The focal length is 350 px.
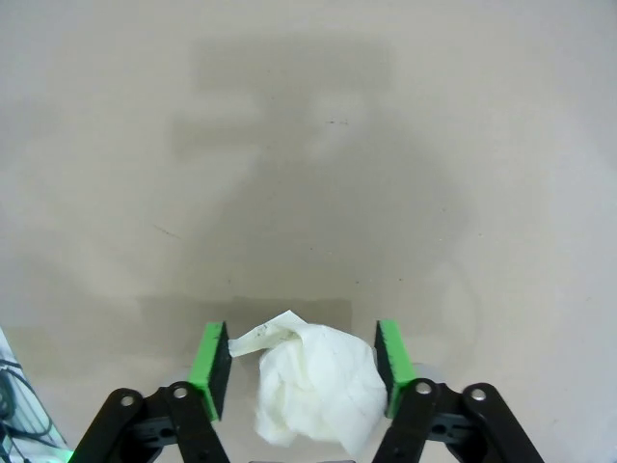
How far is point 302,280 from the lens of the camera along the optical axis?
15.3 cm

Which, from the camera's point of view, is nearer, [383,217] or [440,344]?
[383,217]

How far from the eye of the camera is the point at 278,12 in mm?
117

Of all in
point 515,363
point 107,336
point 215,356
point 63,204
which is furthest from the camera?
point 515,363

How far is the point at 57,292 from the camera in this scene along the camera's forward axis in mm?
147

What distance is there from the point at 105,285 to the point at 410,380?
0.455 feet

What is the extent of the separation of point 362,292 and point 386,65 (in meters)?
0.10

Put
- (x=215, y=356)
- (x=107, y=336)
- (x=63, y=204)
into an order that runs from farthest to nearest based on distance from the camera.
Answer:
(x=107, y=336), (x=63, y=204), (x=215, y=356)

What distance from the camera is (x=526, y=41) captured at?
12.4cm

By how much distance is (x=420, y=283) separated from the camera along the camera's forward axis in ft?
0.52

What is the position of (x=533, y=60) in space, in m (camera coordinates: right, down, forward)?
(0.107, -0.086, 0.127)

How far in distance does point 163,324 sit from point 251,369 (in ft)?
0.16

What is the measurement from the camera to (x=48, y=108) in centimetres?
11.9

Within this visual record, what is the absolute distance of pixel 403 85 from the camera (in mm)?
130

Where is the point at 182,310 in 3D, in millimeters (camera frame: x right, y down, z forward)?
(-59, 33, 154)

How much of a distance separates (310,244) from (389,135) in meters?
0.06

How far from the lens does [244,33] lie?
0.390 ft

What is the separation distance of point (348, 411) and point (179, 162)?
0.370 feet

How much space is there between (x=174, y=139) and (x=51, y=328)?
0.13 metres

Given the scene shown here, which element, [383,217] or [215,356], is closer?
[215,356]

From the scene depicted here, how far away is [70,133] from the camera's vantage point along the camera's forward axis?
0.407 ft

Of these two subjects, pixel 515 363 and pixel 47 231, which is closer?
pixel 47 231

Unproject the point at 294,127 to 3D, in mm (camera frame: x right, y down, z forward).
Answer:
(-6, -44, 132)
